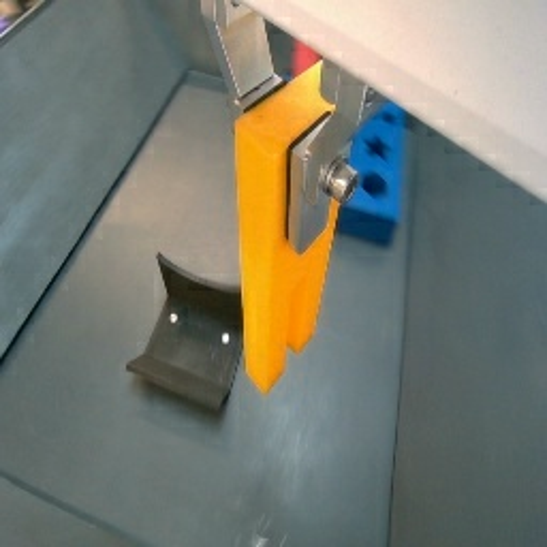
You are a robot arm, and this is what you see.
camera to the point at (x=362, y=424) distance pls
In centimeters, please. Maybe 40.8 centimetres.
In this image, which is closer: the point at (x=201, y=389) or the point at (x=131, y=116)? The point at (x=201, y=389) sits closer.
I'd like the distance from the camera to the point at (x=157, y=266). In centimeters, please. The depth is 50.0 centimetres.
